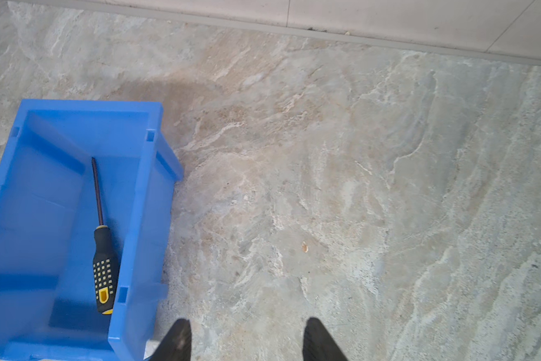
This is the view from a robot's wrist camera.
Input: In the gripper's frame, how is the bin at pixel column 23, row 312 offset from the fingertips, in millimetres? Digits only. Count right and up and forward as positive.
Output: [-235, -169, 131]
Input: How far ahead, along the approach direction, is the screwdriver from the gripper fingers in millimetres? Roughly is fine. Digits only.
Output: 174
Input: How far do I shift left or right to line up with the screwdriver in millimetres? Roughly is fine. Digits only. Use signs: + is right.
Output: -163
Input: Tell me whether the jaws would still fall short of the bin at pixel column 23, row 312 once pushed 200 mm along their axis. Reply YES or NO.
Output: NO.
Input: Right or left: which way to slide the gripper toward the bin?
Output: left
